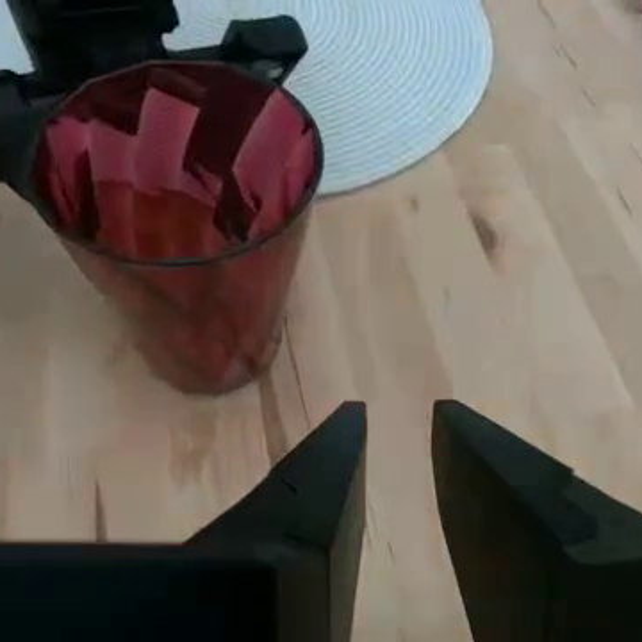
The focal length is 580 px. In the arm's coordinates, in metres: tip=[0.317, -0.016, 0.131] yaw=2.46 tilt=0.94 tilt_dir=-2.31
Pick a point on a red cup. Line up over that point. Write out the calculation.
Red cup: pixel (179, 161)
Going straight down, the gripper lands at: (343, 569)
Gap right in the image ≈ -0.071 m
Gap up in the image ≈ 0.132 m
Image right, in the arm's axes = (cos(yaw), sin(yaw)) = (cos(2.46), sin(2.46)) = (-0.777, 0.630)
Image up, in the arm's axes = (-sin(yaw), cos(yaw)) = (-0.630, -0.777)
Move = gap right × image right + gap up × image up = -0.071 × (-0.777, 0.630) + 0.132 × (-0.630, -0.777) = (-0.028, -0.147) m
Target = tip + move = (0.317, -0.016) + (-0.028, -0.147) = (0.289, -0.163) m
Length of the move = √((-0.028)² + (-0.147)²) = 0.150 m
Lined up before moving (within 0.02 m)? 0.150 ≥ 0.02, so no
